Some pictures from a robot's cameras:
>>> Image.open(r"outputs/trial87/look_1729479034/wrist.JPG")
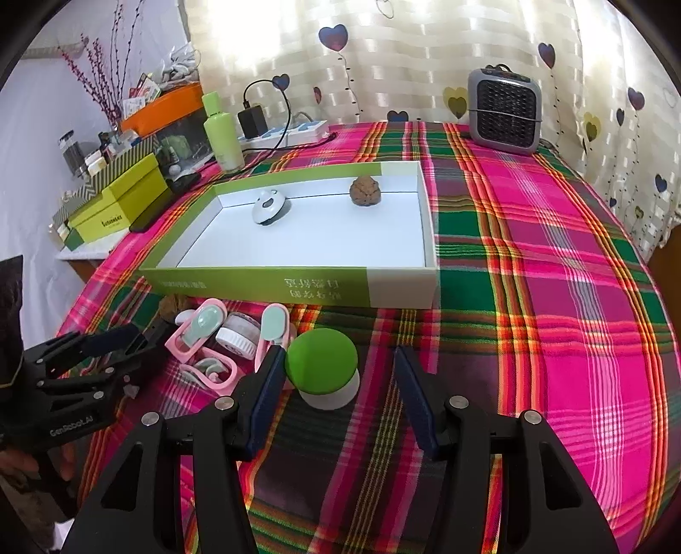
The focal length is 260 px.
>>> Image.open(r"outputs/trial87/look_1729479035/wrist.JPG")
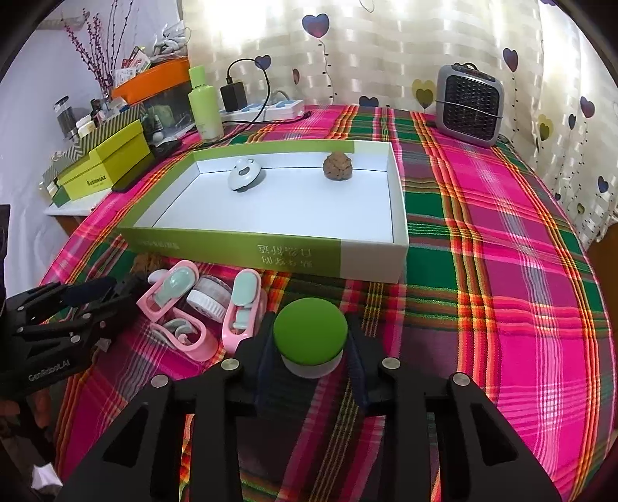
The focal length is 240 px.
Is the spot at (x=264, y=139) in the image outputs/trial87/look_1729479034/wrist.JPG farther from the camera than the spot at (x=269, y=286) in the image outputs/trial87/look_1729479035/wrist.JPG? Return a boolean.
True

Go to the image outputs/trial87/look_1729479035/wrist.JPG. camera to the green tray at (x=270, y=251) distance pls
14.8cm.

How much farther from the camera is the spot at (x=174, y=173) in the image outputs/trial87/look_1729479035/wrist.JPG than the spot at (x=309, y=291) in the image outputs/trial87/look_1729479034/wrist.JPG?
7.2cm.

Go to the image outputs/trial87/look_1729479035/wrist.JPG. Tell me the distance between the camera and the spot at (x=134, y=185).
31.6cm.

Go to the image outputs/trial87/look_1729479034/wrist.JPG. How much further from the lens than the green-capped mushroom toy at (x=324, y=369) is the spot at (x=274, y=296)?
6.6cm.

